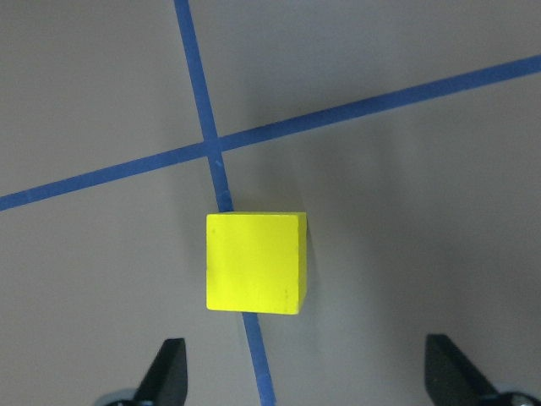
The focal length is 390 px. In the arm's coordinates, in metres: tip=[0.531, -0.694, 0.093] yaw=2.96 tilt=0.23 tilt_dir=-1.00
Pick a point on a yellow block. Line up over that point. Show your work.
Yellow block: at (256, 249)
Going straight down, the gripper lands at: (316, 302)
Error right in the image ≈ -0.027 m
Error up in the image ≈ 0.037 m
Image right, in the arm's axes = (cos(yaw), sin(yaw)) = (cos(2.96), sin(2.96)) = (-0.984, 0.181)
Image up, in the arm's axes = (-sin(yaw), cos(yaw)) = (-0.181, -0.984)
Move = error right · image right + error up · image up = -0.027 · (-0.984, 0.181) + 0.037 · (-0.181, -0.984) = (0.020, -0.041) m
Target = tip + move = (0.531, -0.694) + (0.020, -0.041) = (0.551, -0.735) m
Distance to move = √(0.020² + (-0.041)²) = 0.046 m
Lined up already (within 0.02 m)? 0.046 ≥ 0.02, so no
